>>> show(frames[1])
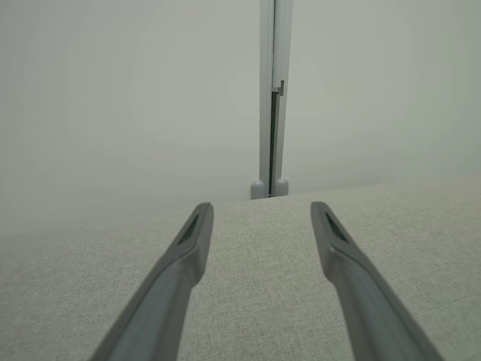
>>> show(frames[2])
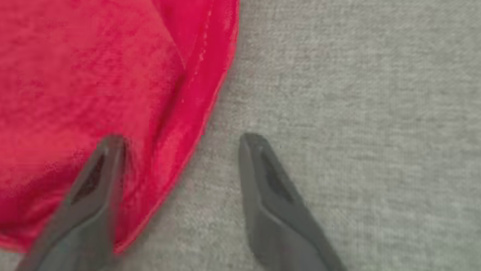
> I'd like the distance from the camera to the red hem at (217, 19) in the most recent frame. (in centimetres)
10.7
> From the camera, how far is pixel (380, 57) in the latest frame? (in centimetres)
10.5
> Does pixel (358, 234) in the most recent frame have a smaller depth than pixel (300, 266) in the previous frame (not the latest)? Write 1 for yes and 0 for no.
1
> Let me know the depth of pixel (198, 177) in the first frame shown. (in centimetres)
67.3
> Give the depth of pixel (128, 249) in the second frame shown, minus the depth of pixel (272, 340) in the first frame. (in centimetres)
-8.1
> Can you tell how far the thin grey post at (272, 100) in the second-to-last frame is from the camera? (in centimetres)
62.8
